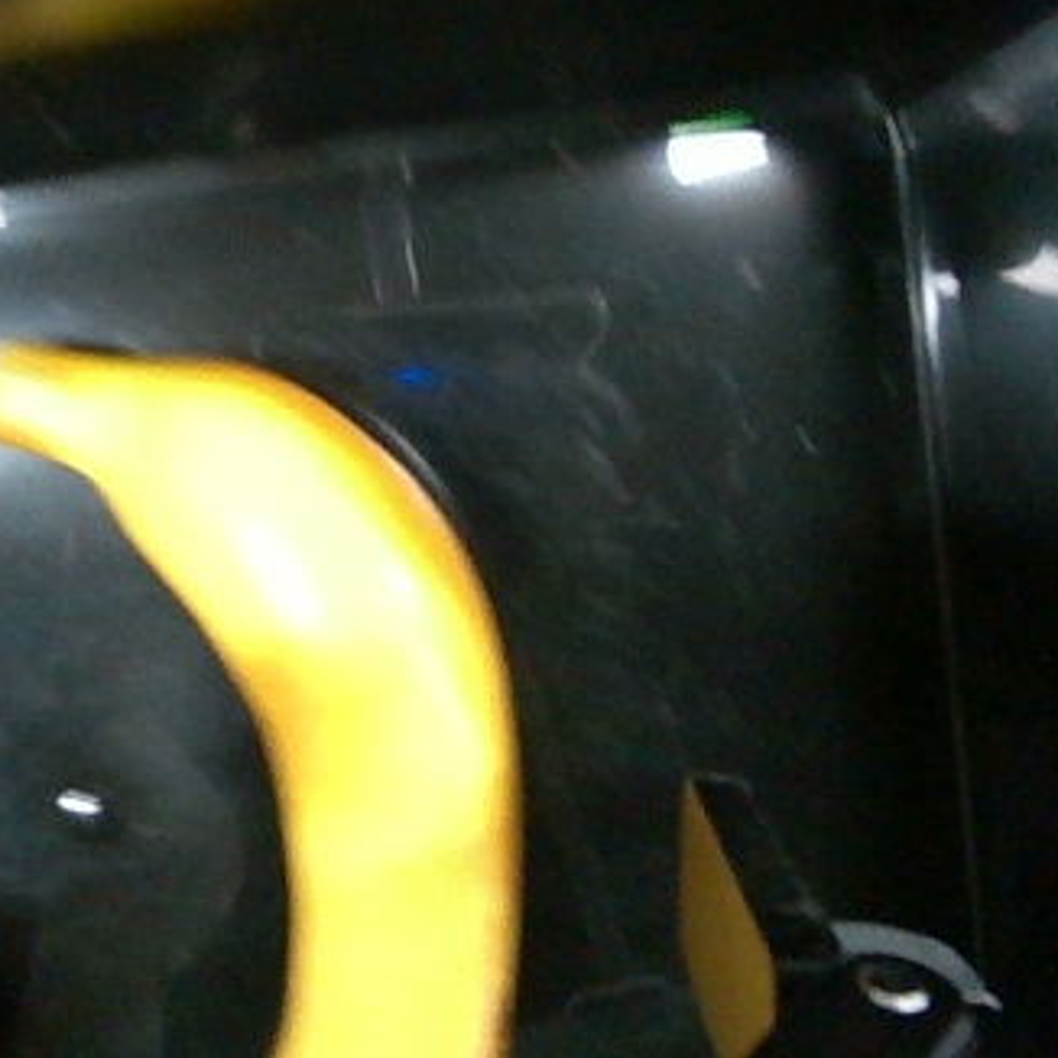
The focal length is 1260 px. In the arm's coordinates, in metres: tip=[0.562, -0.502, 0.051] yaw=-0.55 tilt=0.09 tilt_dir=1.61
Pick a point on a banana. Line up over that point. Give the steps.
Banana: pixel (345, 650)
Spot straight below the gripper: (326, 797)
Gap right in the image ~ 0.003 m
Gap up in the image ~ 0.022 m
Image right, in the arm's axes = (cos(yaw), sin(yaw)) = (cos(-0.55), sin(-0.55)) = (0.853, -0.523)
Image up, in the arm's axes = (-sin(yaw), cos(yaw)) = (0.523, 0.853)
Move = gap right * image right + gap up * image up = 0.003 * (0.853, -0.523) + 0.022 * (0.523, 0.853) = (0.014, 0.017) m
Target = tip + move = (0.562, -0.502) + (0.014, 0.017) = (0.576, -0.485) m
Length of the move = sqrt(0.014**2 + 0.017**2) = 0.022 m
Lined up before the move (within 0.02 m)? 0.022 >= 0.02, so no
